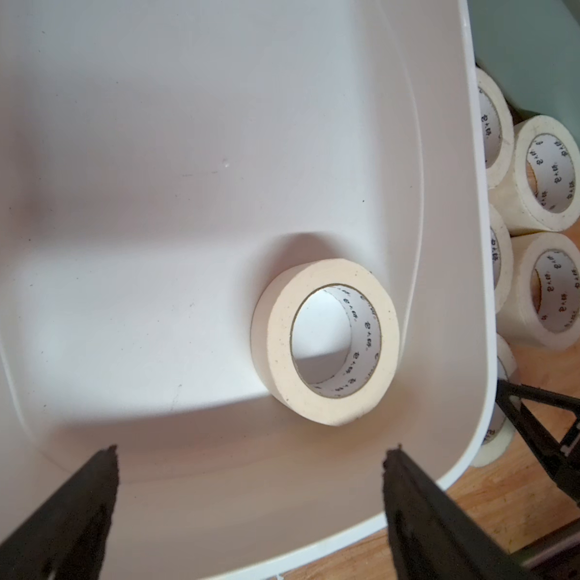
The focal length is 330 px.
If you swept your gaze across the photo from one side edge to the other, which edge, right or left, should you start from to reach the glossy storage box located at x=128, y=201 as early as possible?
left
Does the left half of the photo contain less or more of the glossy storage box located at x=128, y=201 than the right half?
more
